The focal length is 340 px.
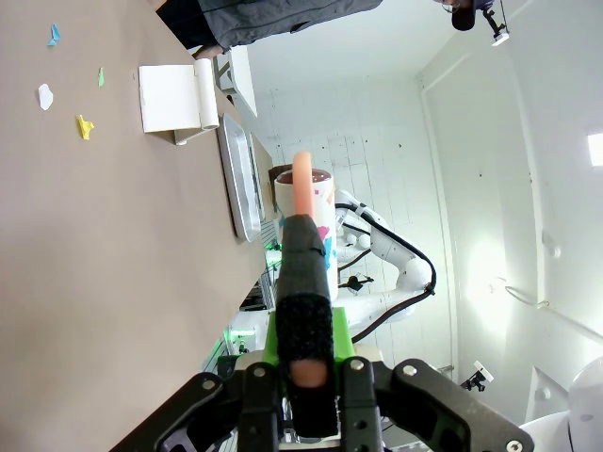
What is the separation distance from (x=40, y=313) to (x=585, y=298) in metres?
2.624

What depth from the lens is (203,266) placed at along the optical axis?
23.16 inches

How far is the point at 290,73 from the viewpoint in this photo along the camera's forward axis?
3.754m

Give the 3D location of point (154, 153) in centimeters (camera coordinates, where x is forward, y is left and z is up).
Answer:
(44.0, 21.9, 12.8)

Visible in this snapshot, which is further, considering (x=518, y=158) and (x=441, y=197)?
(x=441, y=197)

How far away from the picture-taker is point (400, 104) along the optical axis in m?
4.000

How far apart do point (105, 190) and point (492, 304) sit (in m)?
3.550

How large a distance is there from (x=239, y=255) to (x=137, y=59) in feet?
1.939

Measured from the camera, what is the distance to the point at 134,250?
357mm

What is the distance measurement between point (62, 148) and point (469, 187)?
3.654 m

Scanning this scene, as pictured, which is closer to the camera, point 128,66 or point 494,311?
point 128,66

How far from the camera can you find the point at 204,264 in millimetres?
604

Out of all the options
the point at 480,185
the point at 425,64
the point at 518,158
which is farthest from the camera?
the point at 425,64

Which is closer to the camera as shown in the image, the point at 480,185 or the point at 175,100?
the point at 175,100

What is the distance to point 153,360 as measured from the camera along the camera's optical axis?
35.0 cm

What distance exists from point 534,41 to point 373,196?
267.3 cm

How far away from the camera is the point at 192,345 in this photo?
0.477m

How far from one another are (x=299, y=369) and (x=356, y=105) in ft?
14.322

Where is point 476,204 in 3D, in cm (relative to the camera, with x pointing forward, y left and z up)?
(320.1, -173.2, 40.0)

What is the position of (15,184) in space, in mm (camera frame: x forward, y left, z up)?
(179, 213, 43)

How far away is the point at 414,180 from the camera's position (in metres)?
4.077

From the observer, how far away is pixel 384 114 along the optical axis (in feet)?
13.221

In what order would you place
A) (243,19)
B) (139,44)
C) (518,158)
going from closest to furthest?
1. (139,44)
2. (243,19)
3. (518,158)
